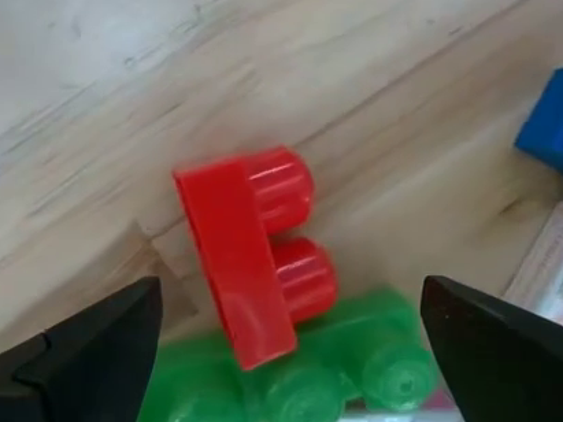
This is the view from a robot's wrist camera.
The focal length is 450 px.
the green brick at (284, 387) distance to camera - 13.7 centimetres
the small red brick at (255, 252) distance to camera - 12.7 centimetres
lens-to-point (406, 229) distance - 17.2 centimetres
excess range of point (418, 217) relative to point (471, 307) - 8.4 centimetres
